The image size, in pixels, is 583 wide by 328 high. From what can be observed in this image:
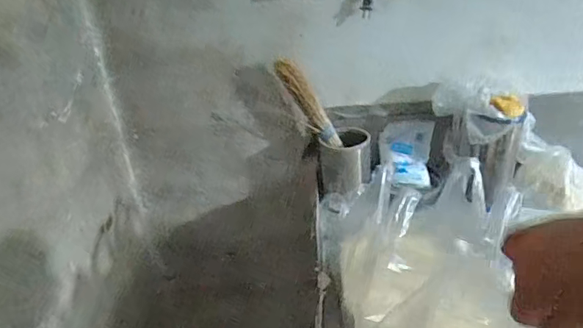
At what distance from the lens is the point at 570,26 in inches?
40.60

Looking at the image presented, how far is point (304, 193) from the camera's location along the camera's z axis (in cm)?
109.1

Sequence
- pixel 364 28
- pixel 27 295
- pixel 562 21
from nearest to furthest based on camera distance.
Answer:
1. pixel 27 295
2. pixel 364 28
3. pixel 562 21

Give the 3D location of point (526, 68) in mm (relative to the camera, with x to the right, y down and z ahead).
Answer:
(574, -232, 1145)

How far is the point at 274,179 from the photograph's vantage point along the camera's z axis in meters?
1.054

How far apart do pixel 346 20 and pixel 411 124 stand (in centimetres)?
24.2

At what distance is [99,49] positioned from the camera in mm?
889

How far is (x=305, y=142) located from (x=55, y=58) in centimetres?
48.1

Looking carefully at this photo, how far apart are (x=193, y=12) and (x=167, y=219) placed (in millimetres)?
461

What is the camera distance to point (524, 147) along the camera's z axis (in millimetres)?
898

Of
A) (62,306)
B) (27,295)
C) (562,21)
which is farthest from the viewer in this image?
(562,21)

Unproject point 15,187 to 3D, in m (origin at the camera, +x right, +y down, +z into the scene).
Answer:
(-0.388, 0.033, 0.662)

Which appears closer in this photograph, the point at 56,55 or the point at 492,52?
the point at 56,55

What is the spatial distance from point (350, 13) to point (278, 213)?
49.9 cm

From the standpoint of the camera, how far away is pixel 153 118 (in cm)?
97.7

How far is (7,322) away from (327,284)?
1.468 ft

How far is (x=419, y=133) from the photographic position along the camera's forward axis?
36.95 inches

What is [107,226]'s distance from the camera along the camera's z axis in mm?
897

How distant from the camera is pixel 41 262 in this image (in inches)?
27.40

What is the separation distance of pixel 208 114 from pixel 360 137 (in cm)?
31.5

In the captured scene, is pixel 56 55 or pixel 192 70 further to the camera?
pixel 192 70

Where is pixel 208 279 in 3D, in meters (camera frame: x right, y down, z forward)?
(-0.207, 0.288, 1.177)

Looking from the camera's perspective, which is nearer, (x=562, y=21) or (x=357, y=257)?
(x=357, y=257)
